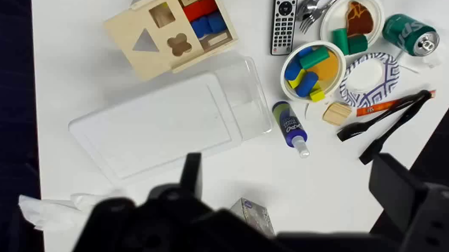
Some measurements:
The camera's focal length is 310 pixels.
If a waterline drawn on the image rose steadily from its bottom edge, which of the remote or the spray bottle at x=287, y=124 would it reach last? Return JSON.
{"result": "the remote"}

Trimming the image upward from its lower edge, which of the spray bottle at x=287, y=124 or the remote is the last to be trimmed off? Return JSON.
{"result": "the remote"}

